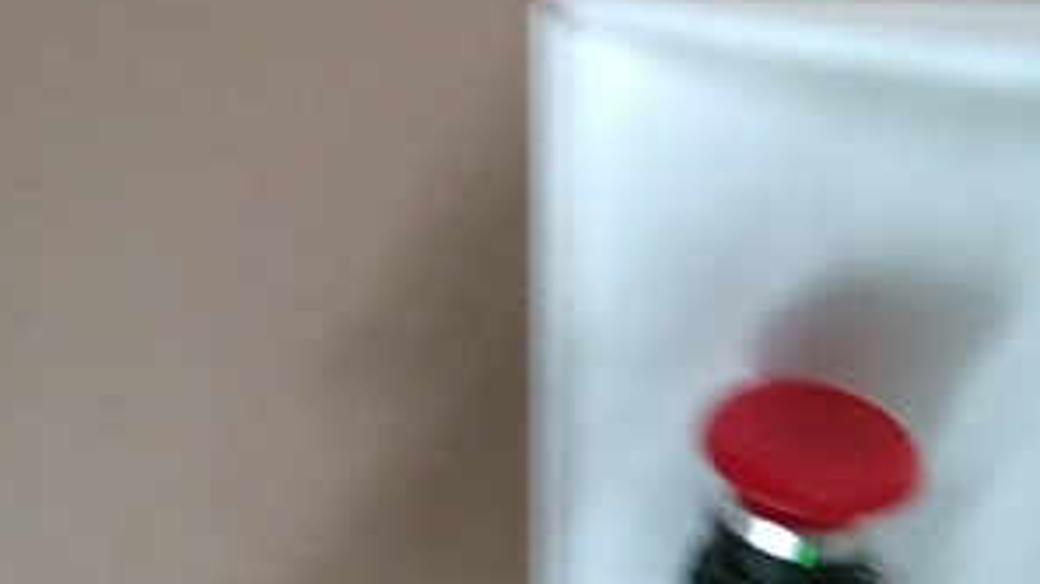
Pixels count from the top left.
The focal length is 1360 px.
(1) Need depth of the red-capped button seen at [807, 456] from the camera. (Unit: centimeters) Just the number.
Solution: 23.7
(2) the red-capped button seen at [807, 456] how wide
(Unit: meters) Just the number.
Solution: 0.036
